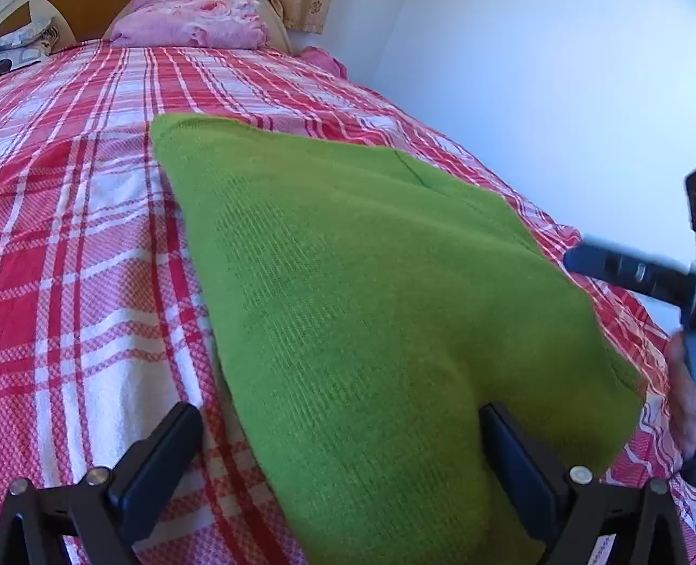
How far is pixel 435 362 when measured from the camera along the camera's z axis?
0.091m

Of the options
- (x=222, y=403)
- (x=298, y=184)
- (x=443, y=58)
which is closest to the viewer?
(x=222, y=403)

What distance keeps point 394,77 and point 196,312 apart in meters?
1.767

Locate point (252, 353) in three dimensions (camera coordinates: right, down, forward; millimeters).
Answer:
(-27, 20, 90)

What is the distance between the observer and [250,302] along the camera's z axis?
0.316ft

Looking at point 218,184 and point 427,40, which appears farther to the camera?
point 427,40

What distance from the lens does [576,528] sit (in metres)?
0.039

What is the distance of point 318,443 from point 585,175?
128.7 cm

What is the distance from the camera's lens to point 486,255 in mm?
143

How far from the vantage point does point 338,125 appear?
0.347 metres

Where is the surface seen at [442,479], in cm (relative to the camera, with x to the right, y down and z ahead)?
(2.4, 4.9, 7.1)

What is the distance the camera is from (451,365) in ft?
0.320

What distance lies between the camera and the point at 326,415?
76 millimetres

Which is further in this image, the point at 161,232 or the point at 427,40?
the point at 427,40

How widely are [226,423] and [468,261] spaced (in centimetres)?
11.4

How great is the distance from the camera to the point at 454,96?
49.52 inches

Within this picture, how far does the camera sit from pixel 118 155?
18.7 centimetres

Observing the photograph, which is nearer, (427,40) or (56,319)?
(56,319)

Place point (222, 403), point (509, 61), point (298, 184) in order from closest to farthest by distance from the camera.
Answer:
1. point (222, 403)
2. point (298, 184)
3. point (509, 61)

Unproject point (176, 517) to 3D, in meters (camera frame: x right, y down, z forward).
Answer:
(-0.051, 0.069, 0.070)

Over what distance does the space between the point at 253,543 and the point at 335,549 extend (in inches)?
1.20

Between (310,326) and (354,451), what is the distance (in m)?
0.035

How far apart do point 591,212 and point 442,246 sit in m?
1.192
